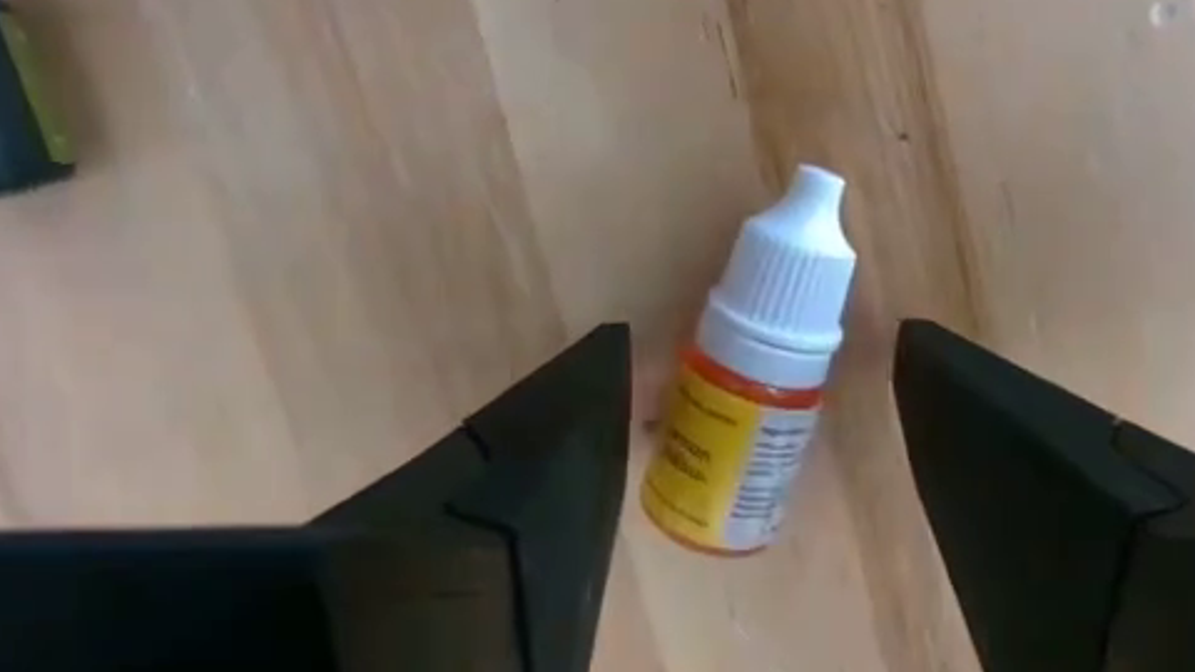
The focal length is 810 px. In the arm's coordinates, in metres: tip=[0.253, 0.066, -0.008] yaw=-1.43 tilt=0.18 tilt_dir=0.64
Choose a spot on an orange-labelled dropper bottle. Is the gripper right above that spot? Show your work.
Orange-labelled dropper bottle: pixel (755, 374)
Where the gripper would land: (782, 363)
Offset right in the picture ≈ -0.004 m
Offset up in the picture ≈ 0.003 m
Picture right, in the arm's axes = (cos(yaw), sin(yaw)) = (cos(-1.43), sin(-1.43)) = (0.140, -0.990)
Picture up, in the arm's axes = (-sin(yaw), cos(yaw)) = (0.990, 0.140)
Move = offset right × picture right + offset up × picture up = -0.004 × (0.140, -0.990) + 0.003 × (0.990, 0.140) = (0.002, 0.004) m
New position = tip + move = (0.253, 0.066) + (0.002, 0.004) = (0.255, 0.070) m
Distance to move = √(0.002² + 0.004²) = 0.004 m
Lined up (within 0.02 m)? 0.004 < 0.02, so yes
